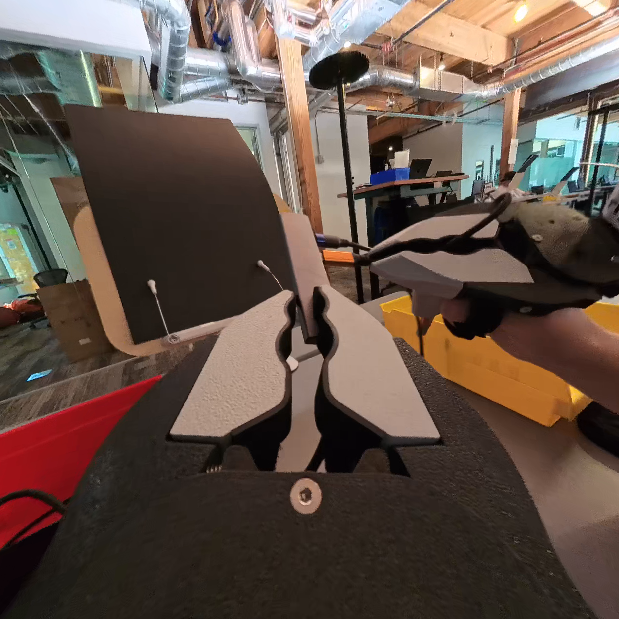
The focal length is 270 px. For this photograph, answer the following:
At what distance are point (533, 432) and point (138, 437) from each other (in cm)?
42.1

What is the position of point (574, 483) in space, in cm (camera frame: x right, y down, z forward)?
(25.8, 17.0, 26.1)

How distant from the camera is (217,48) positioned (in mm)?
3064

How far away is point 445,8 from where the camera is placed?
3.61 meters

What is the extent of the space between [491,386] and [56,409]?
258.7cm

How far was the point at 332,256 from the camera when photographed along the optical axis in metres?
0.17

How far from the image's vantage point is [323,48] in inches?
111.65

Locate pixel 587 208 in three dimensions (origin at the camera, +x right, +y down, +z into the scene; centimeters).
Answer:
(491.8, -178.5, 472.9)

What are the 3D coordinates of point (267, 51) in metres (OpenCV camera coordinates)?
(-0.487, -2.972, 3.072)

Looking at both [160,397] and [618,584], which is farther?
[618,584]

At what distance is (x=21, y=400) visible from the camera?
2068 mm

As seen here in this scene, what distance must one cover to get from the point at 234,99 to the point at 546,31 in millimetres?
5102

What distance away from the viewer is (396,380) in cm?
7.8

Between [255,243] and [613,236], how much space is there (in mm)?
433

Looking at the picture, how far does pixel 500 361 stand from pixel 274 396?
375mm

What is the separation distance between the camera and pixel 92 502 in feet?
0.17

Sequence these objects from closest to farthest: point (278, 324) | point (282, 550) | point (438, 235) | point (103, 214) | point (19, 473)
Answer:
point (282, 550), point (278, 324), point (438, 235), point (19, 473), point (103, 214)

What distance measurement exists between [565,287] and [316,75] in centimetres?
225.2

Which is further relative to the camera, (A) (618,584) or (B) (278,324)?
(A) (618,584)

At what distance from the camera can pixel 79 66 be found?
2.75 m

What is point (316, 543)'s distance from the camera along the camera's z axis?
4.4cm

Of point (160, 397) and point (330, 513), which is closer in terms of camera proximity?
point (330, 513)

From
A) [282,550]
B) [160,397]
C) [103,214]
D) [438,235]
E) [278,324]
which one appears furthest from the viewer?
[103,214]
